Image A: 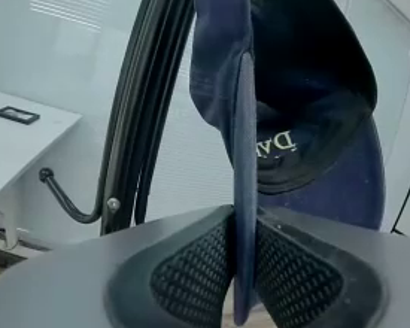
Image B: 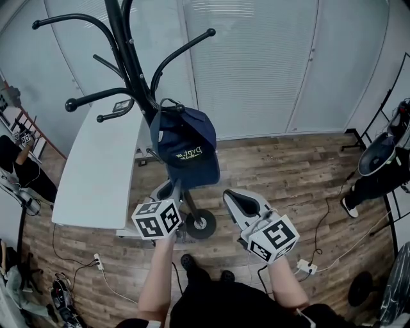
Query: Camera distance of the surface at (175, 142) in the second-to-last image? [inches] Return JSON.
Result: {"answer_in": 48.2}
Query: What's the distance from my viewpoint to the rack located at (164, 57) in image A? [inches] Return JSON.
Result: {"answer_in": 7.4}
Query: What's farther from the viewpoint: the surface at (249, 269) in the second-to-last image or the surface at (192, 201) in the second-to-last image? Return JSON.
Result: {"answer": "surface at (192, 201) in the second-to-last image"}
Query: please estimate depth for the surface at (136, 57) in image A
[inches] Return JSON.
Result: {"answer_in": 7.2}
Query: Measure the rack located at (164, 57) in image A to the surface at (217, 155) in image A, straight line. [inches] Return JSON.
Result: {"answer_in": 44.8}
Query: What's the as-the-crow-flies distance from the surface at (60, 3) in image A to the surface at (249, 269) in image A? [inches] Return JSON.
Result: {"answer_in": 49.0}
